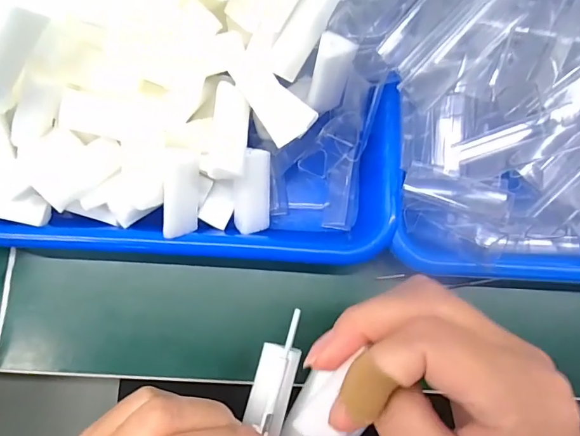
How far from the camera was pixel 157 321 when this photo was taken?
25.2 cm

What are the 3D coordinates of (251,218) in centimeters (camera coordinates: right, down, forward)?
(-2.1, 0.1, 23.3)

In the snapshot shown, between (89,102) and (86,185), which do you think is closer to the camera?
(89,102)

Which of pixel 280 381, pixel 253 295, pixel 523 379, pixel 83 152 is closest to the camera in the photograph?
pixel 523 379

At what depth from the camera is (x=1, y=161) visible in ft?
0.74

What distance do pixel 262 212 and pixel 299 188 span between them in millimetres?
36

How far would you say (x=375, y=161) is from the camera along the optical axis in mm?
244

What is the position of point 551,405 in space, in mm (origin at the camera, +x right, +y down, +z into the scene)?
(82, 59, 132)

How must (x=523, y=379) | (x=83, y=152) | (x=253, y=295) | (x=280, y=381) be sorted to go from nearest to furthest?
(x=523, y=379) < (x=280, y=381) < (x=83, y=152) < (x=253, y=295)

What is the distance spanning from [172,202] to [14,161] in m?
0.09

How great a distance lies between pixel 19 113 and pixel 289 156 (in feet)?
0.47

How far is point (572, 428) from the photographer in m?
0.13

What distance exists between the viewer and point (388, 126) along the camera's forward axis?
24.0 centimetres

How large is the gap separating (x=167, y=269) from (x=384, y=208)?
0.14 metres

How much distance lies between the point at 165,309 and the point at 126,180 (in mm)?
83

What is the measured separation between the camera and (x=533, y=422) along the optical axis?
0.13 meters

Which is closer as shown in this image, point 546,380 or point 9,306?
point 546,380

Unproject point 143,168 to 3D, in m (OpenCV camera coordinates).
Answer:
(-0.076, -0.025, 0.217)

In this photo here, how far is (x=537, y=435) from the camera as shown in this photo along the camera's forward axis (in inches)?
5.18

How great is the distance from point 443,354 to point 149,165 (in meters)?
0.16

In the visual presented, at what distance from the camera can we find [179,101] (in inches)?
8.41

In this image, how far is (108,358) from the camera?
0.805 ft

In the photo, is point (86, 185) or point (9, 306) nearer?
point (86, 185)
